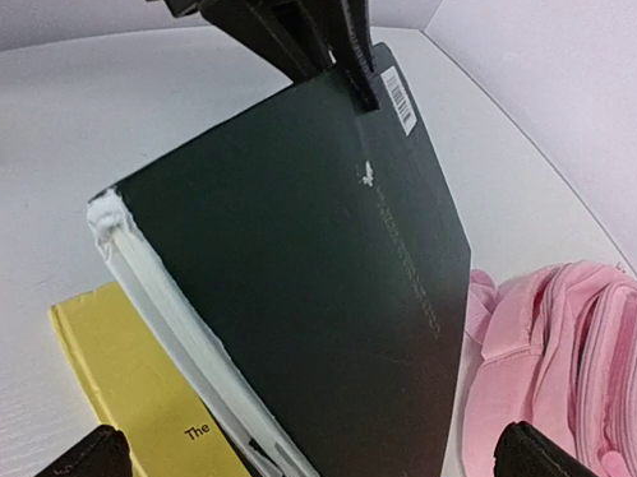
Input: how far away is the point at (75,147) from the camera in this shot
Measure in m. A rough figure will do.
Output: 0.30
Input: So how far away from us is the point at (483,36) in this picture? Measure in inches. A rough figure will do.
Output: 25
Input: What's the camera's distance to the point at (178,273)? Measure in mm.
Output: 75
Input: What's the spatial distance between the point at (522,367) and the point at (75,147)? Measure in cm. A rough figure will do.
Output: 36
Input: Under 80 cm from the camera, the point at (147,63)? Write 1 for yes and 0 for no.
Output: 1
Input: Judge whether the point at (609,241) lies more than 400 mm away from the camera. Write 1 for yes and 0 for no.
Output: 1
